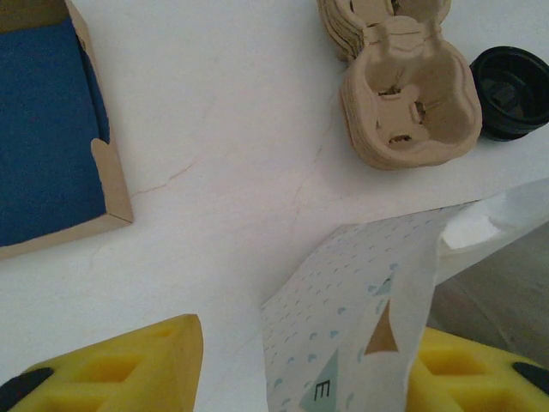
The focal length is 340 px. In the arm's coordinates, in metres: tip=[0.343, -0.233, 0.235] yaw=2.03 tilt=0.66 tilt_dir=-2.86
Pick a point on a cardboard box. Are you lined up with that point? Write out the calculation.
Cardboard box: pixel (63, 192)
Spot straight below the gripper: (249, 290)
Error right in the image ≈ -0.162 m
Error up in the image ≈ 0.087 m
Image right, in the arm's axes = (cos(yaw), sin(yaw)) = (cos(2.03), sin(2.03)) = (-0.443, 0.896)
Image up, in the arm's axes = (-sin(yaw), cos(yaw)) = (-0.896, -0.443)
Move = error right × image right + error up × image up = -0.162 × (-0.443, 0.896) + 0.087 × (-0.896, -0.443) = (-0.006, -0.184) m
Goal = tip + move = (0.343, -0.233) + (-0.006, -0.184) = (0.337, -0.417) m
Distance to move = √((-0.006)² + (-0.184)²) = 0.184 m
Lined up (within 0.02 m)? 0.184 ≥ 0.02, so no
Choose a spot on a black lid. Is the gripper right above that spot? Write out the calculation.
Black lid: pixel (511, 76)
Spot straight below the gripper: (249, 290)
Error right in the image ≈ 0.266 m
Error up in the image ≈ 0.208 m
Image right, in the arm's axes = (cos(yaw), sin(yaw)) = (cos(2.03), sin(2.03)) = (-0.443, 0.896)
Image up, in the arm's axes = (-sin(yaw), cos(yaw)) = (-0.896, -0.443)
Move = error right × image right + error up × image up = 0.266 × (-0.443, 0.896) + 0.208 × (-0.896, -0.443) = (-0.304, 0.146) m
Goal = tip + move = (0.343, -0.233) + (-0.304, 0.146) = (0.039, -0.087) m
Distance to move = √((-0.304)² + 0.146²) = 0.337 m
Lined up (within 0.02 m)? 0.337 ≥ 0.02, so no
